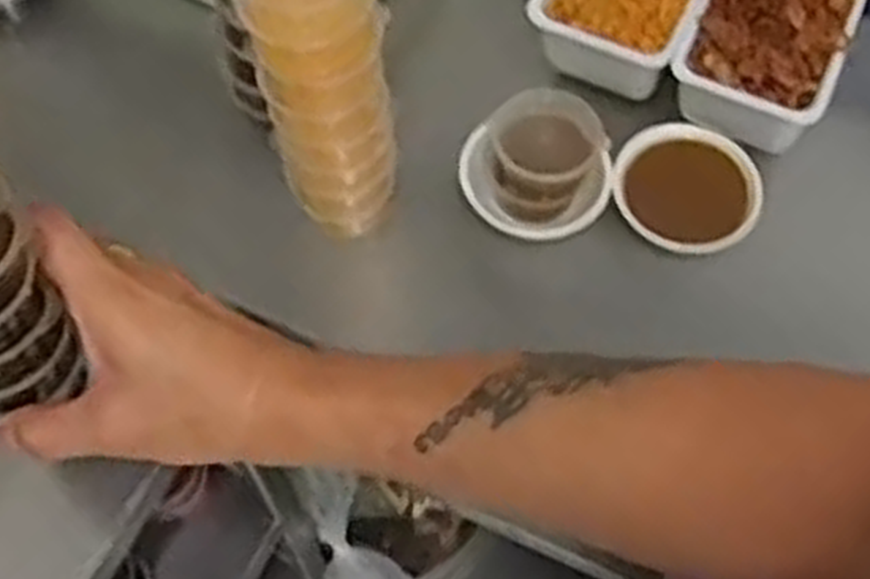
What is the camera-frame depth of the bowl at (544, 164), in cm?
56.9
